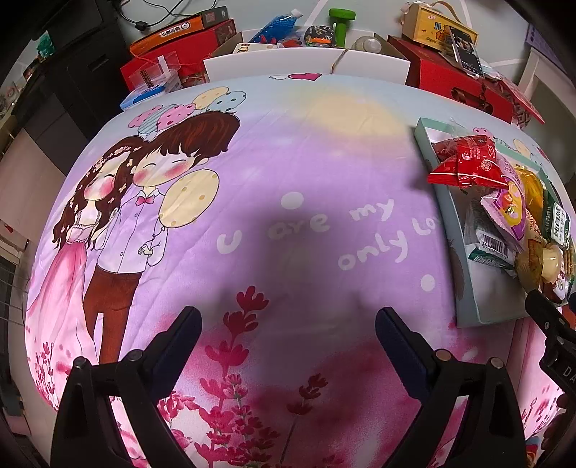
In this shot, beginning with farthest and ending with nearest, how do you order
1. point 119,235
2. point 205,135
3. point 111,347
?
1. point 205,135
2. point 119,235
3. point 111,347

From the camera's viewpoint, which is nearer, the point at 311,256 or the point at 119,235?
the point at 311,256

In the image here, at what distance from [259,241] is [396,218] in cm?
11.8

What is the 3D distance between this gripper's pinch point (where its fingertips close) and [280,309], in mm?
25

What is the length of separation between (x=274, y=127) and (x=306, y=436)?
0.30 metres

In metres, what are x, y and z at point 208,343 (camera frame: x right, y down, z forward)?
(-0.057, 0.071, 0.145)

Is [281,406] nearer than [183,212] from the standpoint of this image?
Yes

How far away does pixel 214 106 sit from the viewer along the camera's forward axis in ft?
0.87

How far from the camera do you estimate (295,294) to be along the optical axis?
0.513 feet

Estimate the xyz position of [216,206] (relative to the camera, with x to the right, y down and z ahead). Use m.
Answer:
(-0.063, -0.037, 0.189)

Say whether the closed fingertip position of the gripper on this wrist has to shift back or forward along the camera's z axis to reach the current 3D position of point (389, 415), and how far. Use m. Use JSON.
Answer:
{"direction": "back", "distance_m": 0.018}

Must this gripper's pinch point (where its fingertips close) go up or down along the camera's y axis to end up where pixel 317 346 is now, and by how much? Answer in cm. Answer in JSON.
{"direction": "down", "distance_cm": 3.3}

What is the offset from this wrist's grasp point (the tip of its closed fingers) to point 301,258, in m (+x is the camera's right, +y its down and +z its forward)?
(0.011, -0.027, 0.036)

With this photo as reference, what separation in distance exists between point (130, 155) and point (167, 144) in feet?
0.22

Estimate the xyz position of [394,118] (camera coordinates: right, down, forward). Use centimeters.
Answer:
(14.2, -17.2, 23.3)

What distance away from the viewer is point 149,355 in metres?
0.07

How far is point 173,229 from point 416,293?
21.4cm

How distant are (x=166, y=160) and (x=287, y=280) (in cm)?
20.3

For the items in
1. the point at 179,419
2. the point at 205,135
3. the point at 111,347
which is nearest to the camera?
the point at 179,419

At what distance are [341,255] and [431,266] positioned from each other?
79 mm

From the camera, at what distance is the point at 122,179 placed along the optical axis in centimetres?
21.8

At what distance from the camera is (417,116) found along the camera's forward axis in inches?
9.34

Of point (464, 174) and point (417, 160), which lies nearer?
point (464, 174)

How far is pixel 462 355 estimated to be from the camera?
122 millimetres

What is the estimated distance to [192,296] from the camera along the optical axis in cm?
16.0

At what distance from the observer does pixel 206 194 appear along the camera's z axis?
195 mm

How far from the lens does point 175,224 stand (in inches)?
7.32
